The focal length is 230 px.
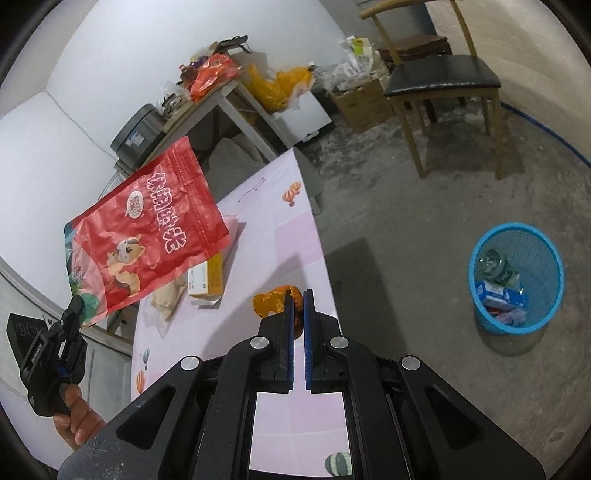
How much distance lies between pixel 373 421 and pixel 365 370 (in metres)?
0.020

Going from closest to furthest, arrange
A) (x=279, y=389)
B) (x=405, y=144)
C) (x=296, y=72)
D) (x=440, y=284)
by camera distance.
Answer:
(x=279, y=389) → (x=440, y=284) → (x=405, y=144) → (x=296, y=72)

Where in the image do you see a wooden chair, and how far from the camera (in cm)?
[443, 79], 41.6 cm

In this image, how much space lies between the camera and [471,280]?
35.7 cm

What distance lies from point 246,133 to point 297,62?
4.465 feet

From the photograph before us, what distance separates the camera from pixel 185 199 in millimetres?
190

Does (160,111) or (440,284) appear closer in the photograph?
(440,284)

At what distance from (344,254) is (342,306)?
0.202m

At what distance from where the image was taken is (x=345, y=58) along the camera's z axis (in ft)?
4.721

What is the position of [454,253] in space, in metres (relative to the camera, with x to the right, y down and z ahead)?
(0.465, 0.026, 0.578)

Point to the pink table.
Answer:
[281, 236]

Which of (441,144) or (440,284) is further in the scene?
(441,144)

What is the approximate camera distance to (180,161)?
18.7 cm

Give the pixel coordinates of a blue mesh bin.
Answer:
(517, 275)

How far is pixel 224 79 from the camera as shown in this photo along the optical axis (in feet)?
2.323

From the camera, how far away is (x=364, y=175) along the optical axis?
1.003m

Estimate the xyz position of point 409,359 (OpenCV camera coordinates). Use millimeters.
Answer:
(37, 40, 64)

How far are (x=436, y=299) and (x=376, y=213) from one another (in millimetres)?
415

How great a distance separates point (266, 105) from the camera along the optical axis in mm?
1411

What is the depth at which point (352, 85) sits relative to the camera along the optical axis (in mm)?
1046
